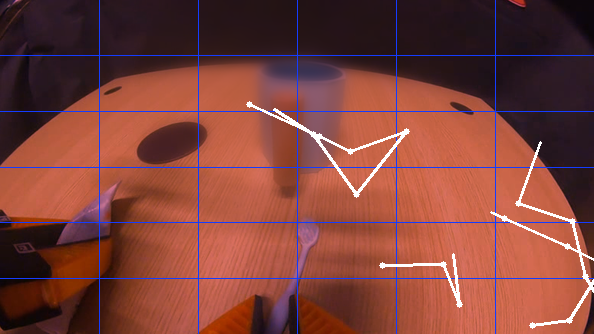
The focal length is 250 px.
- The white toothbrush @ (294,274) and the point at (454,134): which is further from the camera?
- The point at (454,134)
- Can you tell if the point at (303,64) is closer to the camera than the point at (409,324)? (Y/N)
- N
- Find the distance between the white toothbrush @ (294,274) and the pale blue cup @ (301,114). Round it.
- 0.12m
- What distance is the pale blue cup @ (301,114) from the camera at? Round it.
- 0.16m
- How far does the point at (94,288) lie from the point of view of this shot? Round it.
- 0.12m
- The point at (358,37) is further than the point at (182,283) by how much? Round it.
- 0.33m
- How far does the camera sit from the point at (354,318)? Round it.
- 0.13m
